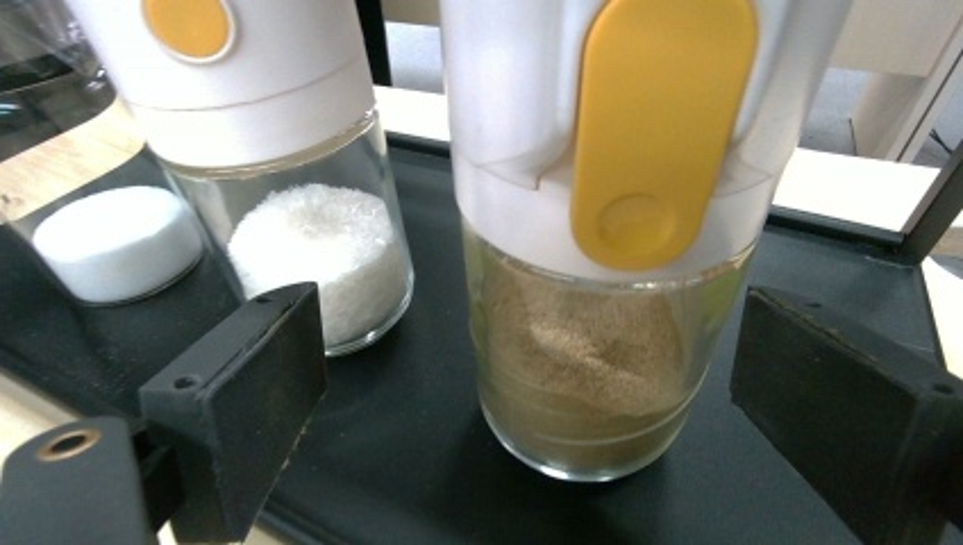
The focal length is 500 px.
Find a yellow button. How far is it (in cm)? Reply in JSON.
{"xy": [205, 39], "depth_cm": 9.6}
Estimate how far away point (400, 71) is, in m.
1.99
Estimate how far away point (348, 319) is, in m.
0.16
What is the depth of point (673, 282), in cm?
8.0
